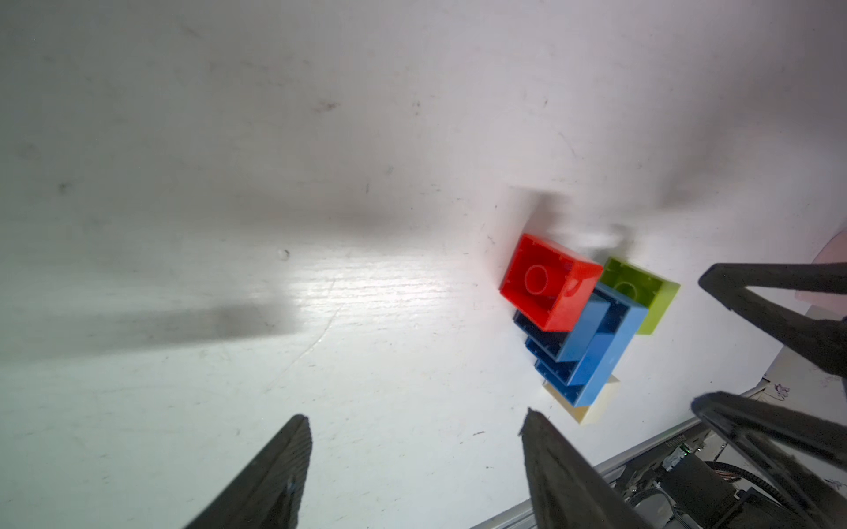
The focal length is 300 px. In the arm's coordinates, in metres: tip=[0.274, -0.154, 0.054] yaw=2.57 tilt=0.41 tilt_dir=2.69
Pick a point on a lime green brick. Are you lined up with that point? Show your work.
Lime green brick: at (631, 280)
Going straight down, the gripper lands at: (380, 342)
Error right in the image ≈ 0.145 m
Error up in the image ≈ 0.006 m
Image right, in the arm's axes = (cos(yaw), sin(yaw)) = (cos(2.57), sin(2.57)) = (-0.841, 0.541)
Image up, in the arm's axes = (-sin(yaw), cos(yaw)) = (-0.541, -0.841)
Move = error right × image right + error up × image up = 0.145 × (-0.841, 0.541) + 0.006 × (-0.541, -0.841) = (-0.125, 0.073) m
Target = tip + move = (0.274, -0.154) + (-0.125, 0.073) = (0.149, -0.081) m
Length of the move = √((-0.125)² + 0.073²) = 0.145 m
Lined up (within 0.02 m)? 0.145 ≥ 0.02, so no
